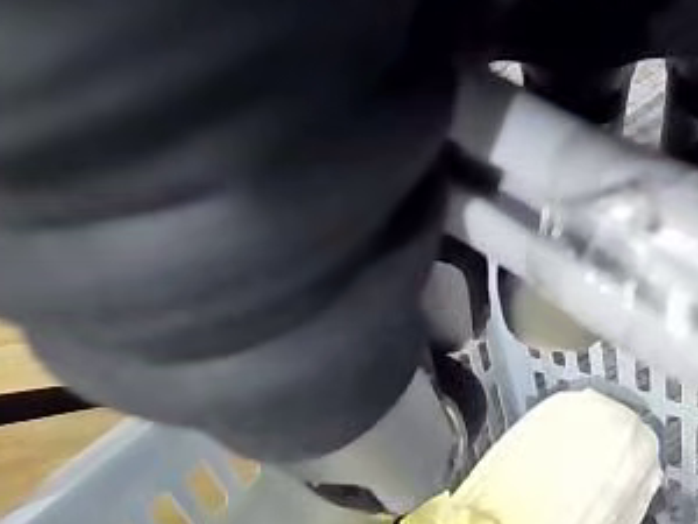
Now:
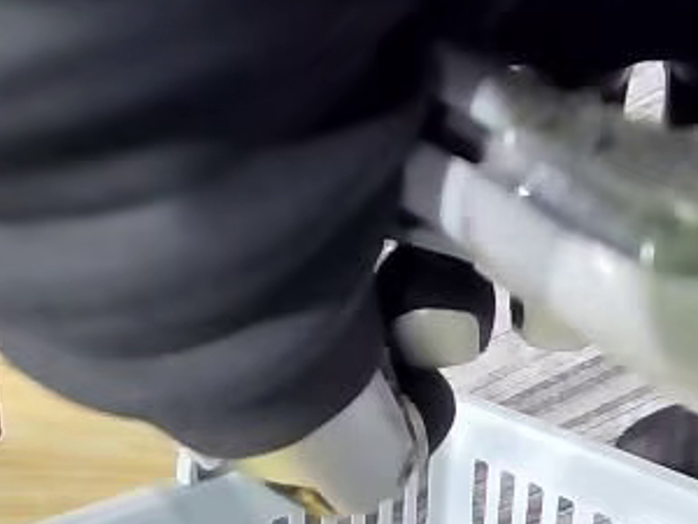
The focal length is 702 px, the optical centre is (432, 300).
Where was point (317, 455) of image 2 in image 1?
on the gripper
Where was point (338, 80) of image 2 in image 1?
on the gripper
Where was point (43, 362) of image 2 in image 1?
on the gripper
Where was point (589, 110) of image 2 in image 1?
on the gripper
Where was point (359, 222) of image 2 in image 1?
on the gripper
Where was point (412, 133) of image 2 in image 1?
on the gripper
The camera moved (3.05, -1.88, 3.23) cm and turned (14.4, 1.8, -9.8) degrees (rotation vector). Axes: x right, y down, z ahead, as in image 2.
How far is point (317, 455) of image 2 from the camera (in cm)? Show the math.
Match in image 1: it moves with the camera, so can't triangulate
Depth by eye ≈ 10.0 cm
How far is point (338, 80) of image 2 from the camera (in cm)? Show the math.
Match in image 1: it moves with the camera, so can't triangulate
Depth by eye ≈ 6.5 cm
